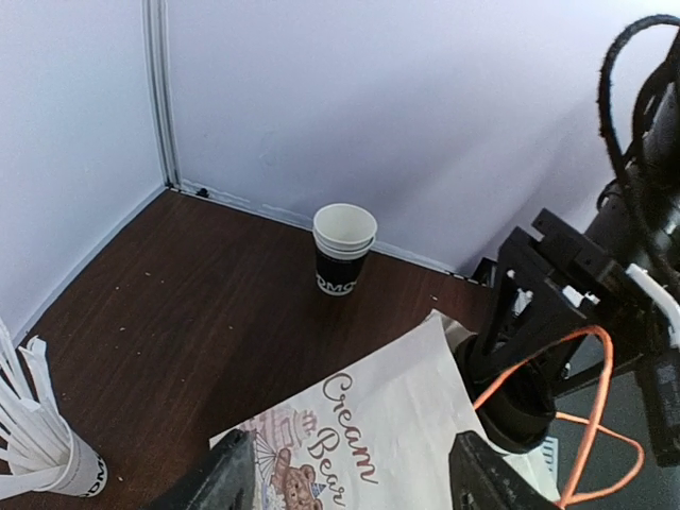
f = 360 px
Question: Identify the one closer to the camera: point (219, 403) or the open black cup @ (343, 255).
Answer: point (219, 403)

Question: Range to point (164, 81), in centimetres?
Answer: 58.1 centimetres

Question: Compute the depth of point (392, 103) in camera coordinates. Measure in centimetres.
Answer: 52.4 centimetres

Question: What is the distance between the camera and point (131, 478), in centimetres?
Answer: 32.2 centimetres

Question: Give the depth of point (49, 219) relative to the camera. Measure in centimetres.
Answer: 44.7 centimetres

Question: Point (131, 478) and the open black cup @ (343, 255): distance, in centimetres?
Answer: 40.5 centimetres

